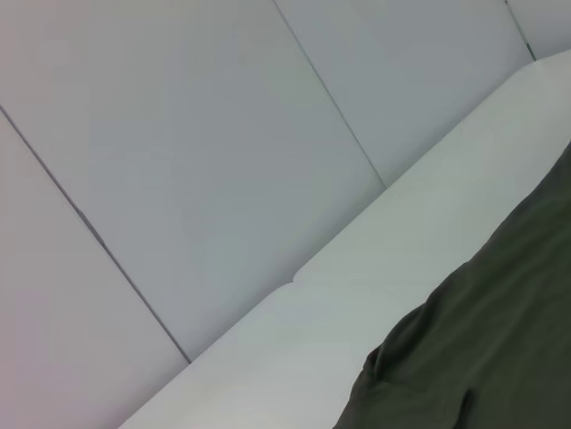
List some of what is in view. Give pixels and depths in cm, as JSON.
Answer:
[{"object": "pale panelled wall", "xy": [173, 92], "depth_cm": 88.9}]

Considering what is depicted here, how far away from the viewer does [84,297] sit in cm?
83.6

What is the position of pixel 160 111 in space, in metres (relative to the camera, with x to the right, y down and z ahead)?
(-0.155, -0.129, 0.882)

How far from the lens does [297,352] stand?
71.5cm

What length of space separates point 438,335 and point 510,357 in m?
0.086

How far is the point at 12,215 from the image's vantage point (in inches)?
31.47

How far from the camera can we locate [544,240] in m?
0.600

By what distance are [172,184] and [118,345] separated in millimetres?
204

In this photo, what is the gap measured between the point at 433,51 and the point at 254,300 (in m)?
0.485

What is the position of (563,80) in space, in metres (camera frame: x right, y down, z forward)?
(0.391, -0.188, 0.977)

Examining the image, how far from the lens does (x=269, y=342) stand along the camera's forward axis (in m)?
0.781

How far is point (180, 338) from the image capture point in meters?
0.892

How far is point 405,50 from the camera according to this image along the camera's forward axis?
3.503ft

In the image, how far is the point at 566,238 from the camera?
1.907ft

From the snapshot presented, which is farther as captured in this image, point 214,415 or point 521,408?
point 214,415

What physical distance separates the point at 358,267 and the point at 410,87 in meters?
0.377

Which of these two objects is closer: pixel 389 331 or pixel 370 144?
pixel 389 331

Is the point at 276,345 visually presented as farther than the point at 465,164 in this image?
No
